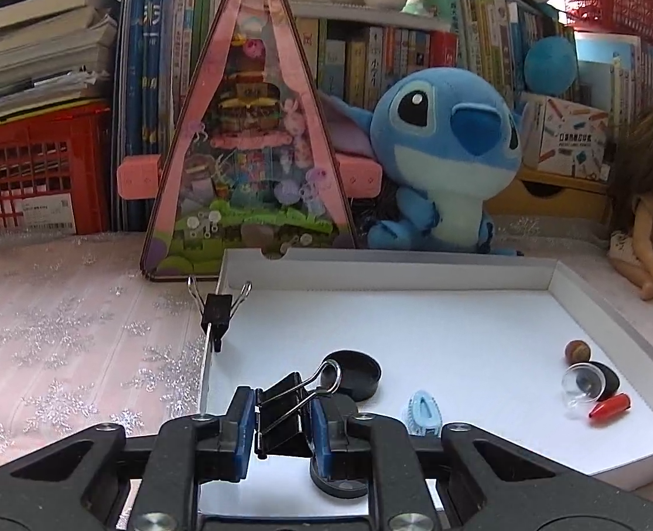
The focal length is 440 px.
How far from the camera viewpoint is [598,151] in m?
0.491

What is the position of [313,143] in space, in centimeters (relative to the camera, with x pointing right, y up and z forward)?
(-0.9, 9.4, 32.7)

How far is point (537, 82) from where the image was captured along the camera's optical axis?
0.468m

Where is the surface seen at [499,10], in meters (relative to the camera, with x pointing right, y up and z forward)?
(0.225, 0.324, 0.457)

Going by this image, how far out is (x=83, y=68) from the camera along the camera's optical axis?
32.3 cm

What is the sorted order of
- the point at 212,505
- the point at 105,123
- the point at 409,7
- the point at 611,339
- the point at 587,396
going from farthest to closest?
the point at 409,7 > the point at 105,123 > the point at 611,339 > the point at 587,396 > the point at 212,505

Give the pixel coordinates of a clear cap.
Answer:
(582, 386)

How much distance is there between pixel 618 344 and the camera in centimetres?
28.0

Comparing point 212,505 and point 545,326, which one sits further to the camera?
point 545,326

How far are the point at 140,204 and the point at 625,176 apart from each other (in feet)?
1.841

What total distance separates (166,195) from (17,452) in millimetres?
218

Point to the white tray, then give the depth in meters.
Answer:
[406, 269], 0.346 meters

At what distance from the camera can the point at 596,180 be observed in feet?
1.666

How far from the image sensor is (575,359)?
0.272 metres

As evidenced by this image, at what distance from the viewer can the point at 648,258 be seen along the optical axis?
402mm

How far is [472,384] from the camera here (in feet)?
0.827

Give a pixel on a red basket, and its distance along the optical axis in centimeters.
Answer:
[8, 187], 35.7 centimeters

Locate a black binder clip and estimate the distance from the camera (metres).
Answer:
[286, 412], 0.141 metres

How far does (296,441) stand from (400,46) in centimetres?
43.6

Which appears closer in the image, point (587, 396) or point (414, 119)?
point (587, 396)

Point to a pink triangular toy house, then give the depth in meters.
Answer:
(251, 157), 0.335 meters

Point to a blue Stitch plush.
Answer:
(447, 157)

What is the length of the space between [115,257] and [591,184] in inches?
22.47
